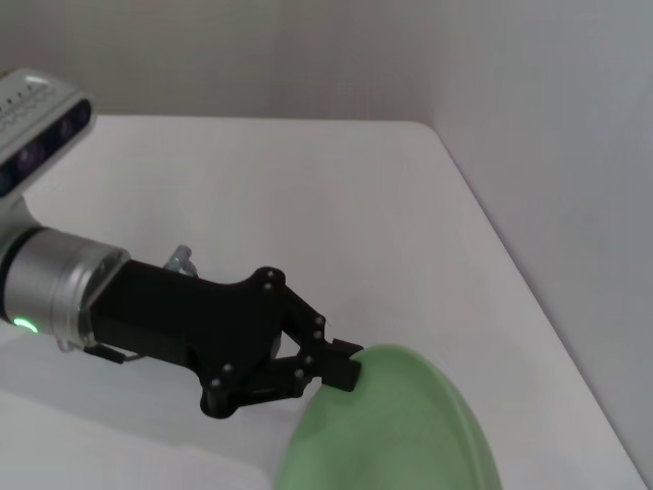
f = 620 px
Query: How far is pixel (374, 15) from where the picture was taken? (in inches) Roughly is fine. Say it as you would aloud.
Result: thirty-three inches
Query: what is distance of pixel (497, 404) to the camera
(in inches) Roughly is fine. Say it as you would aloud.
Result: twenty inches
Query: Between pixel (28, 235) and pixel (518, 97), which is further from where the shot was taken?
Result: pixel (518, 97)
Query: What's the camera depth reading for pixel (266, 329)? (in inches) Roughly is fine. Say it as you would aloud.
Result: thirteen inches
